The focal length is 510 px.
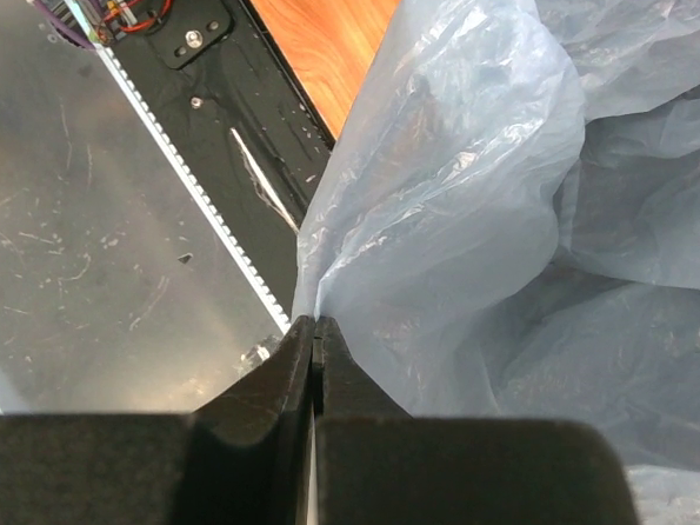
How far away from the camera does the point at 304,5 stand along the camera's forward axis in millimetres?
408

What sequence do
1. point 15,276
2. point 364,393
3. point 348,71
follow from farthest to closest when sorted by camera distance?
point 15,276
point 348,71
point 364,393

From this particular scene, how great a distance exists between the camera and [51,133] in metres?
0.462

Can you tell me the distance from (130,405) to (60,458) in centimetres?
55.2

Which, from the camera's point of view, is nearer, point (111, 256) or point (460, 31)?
point (460, 31)

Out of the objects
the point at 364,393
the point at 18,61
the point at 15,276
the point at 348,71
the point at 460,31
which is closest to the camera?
the point at 364,393

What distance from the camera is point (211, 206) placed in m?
0.457

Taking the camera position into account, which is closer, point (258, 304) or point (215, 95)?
point (215, 95)

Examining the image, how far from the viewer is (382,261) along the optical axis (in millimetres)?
158

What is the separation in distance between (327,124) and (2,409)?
47.2 centimetres

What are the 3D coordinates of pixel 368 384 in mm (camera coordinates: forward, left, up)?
(93, -3, -22)

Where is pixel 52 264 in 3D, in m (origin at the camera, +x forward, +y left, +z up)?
(0.495, 0.297, -0.002)

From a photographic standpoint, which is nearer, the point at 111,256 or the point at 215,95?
the point at 215,95

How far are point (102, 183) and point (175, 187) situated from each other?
7.3 cm

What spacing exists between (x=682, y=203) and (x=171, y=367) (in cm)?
44.8

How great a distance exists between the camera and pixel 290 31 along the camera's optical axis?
1.360ft

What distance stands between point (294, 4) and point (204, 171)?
160mm

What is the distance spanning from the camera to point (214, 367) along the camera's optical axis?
497 millimetres

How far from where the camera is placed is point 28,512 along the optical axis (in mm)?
29

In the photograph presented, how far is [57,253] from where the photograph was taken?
0.492 meters

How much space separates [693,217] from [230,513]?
305mm

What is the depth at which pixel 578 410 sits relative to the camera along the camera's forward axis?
0.295m

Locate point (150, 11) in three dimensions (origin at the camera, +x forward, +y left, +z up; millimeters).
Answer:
(419, 168, 211)
